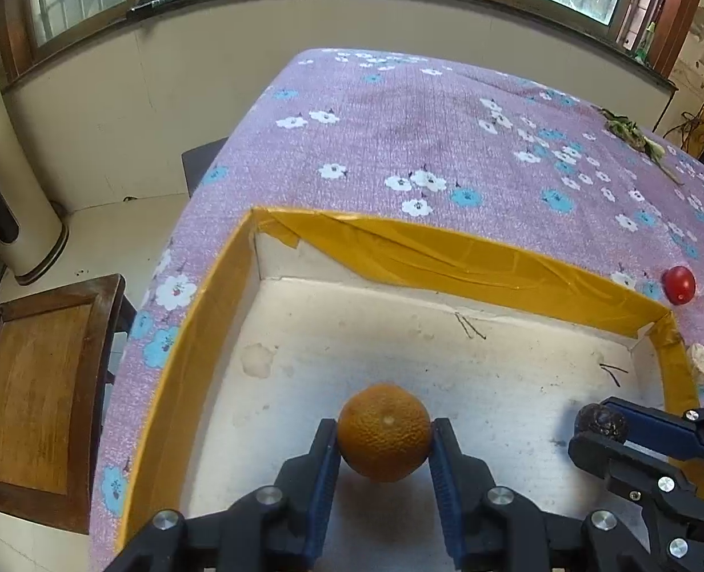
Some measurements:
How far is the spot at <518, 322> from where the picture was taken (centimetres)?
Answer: 16.7 centimetres.
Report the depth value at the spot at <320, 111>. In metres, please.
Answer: 0.301 metres.
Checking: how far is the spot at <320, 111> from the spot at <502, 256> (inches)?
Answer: 9.3 inches.
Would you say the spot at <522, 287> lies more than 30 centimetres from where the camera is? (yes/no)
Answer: No.
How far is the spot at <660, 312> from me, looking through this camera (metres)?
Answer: 0.138 metres.
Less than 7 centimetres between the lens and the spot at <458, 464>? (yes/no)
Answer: No.
